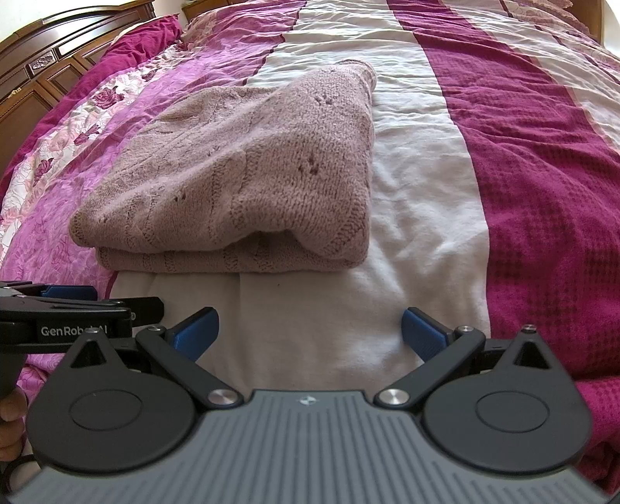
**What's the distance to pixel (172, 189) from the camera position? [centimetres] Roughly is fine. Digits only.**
16

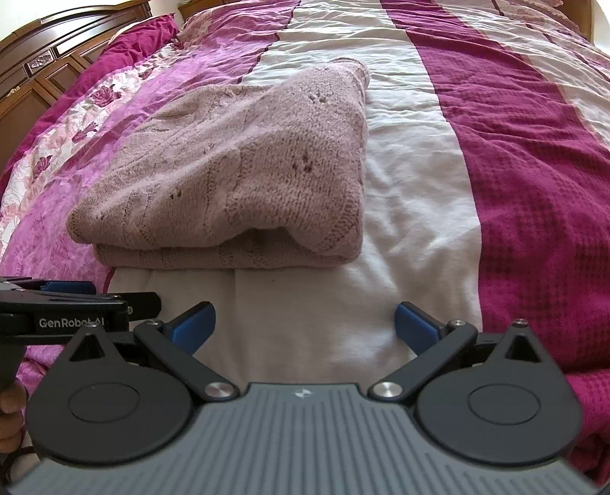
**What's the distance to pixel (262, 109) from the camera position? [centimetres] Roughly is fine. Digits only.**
17

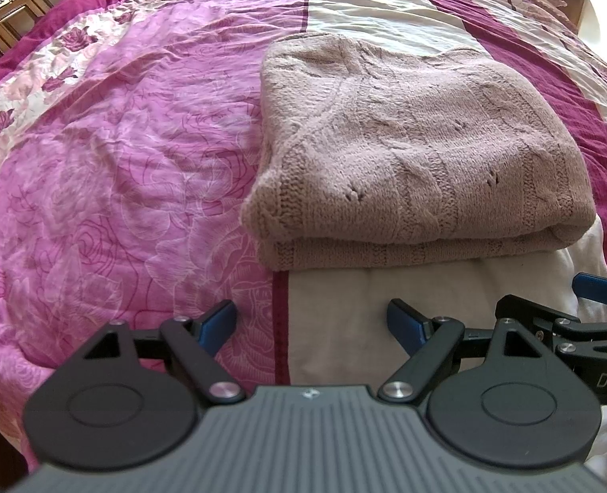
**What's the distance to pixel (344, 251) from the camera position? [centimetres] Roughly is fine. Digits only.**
15

